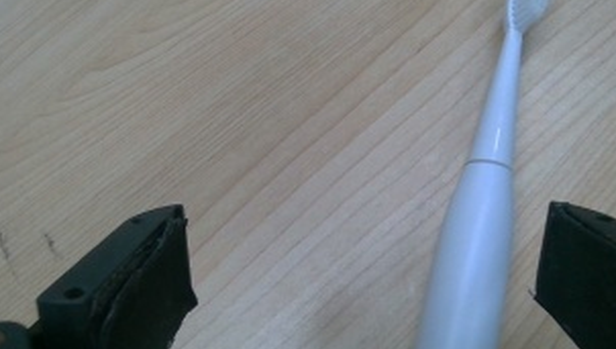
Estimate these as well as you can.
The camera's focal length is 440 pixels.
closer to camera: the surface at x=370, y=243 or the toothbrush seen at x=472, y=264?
the toothbrush seen at x=472, y=264
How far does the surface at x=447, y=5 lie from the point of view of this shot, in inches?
8 inches
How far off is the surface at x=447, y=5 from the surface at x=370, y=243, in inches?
4 inches
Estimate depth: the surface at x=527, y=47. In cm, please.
18 centimeters
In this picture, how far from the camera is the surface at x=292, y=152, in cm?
19 centimeters
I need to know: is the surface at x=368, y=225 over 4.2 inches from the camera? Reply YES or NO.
YES
